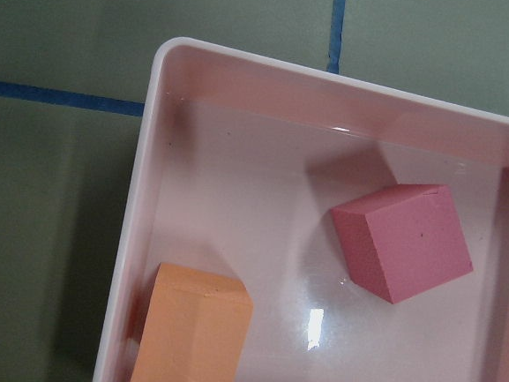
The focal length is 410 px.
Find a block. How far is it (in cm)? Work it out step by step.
Pixel: (400, 232)
Opposite edges: (345, 259), (459, 224)
Span in the image = √((459 - 345)² + (259 - 224)²) = 119 px
Real span ≈ 8.3 cm
Depth = focal length × real span / span in the image = 410 × 8.3 / 119 = 28.6 cm
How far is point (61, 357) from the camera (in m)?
0.29
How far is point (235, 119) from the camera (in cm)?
30.9
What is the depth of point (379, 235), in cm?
26.4
